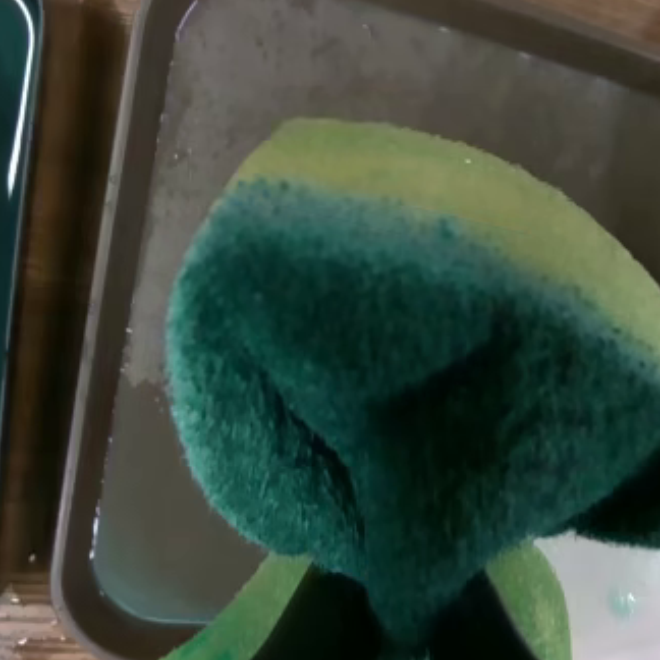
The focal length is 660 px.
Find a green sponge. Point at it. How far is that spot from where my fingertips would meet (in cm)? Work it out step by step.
Where the fingertips would meet: at (396, 547), depth ≈ 9.5 cm
Green sponge: at (453, 394), depth ≈ 7.1 cm
Forward = object depth − fingertip depth = 7.1 − 9.5 = -2.4 cm
Right of the fingertips ≈ 0.6 cm
Down from the fingertips ≈ -2.5 cm
Total distance = √(forward² + right² + down²) = √((-2.4)² + 0.6² + (-2.5)²) = 3.5 cm
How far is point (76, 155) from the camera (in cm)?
23.9
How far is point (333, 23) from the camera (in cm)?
25.2
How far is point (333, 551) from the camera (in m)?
0.07
